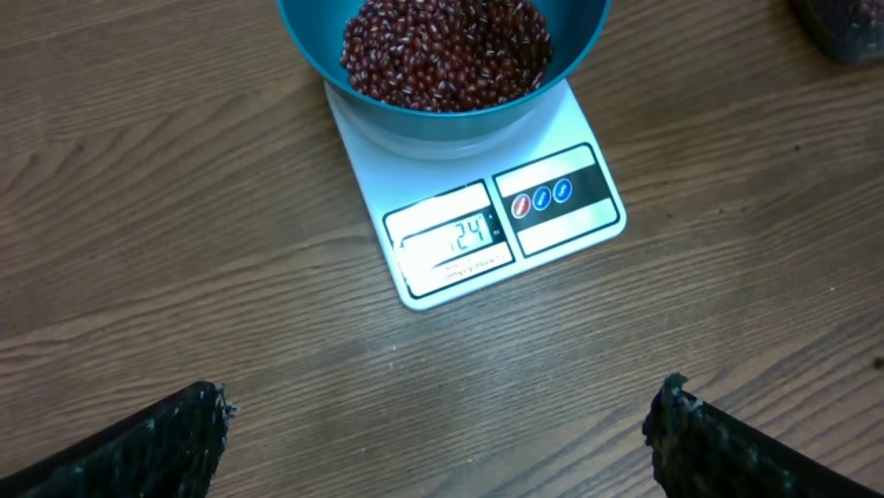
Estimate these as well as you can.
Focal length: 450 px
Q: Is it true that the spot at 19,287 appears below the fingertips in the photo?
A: no
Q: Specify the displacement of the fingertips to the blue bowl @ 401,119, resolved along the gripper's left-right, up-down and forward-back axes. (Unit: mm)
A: left 20, up 33, forward 150
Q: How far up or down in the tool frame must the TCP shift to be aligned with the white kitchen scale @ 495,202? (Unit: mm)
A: down 25
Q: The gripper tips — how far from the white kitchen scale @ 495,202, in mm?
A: 198
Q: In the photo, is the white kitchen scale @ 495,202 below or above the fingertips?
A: above
